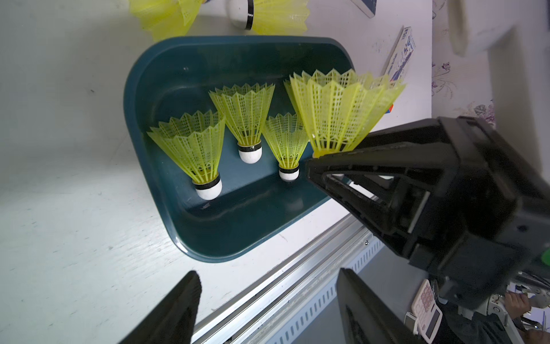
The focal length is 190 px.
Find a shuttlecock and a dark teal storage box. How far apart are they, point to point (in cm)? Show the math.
Shuttlecock: at (190, 138), depth: about 14.4 cm
Dark teal storage box: at (214, 230), depth: about 19.5 cm
Difference in the image plane: about 7.9 cm
Depth difference = 19.5 - 14.4 = 5.1 cm
Distance = sqrt(difference in the image plane^2 + depth difference^2) = sqrt(7.9^2 + 5.1^2) = 9.4 cm
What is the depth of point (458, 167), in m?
0.094
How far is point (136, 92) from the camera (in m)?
0.119
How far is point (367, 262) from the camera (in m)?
0.426
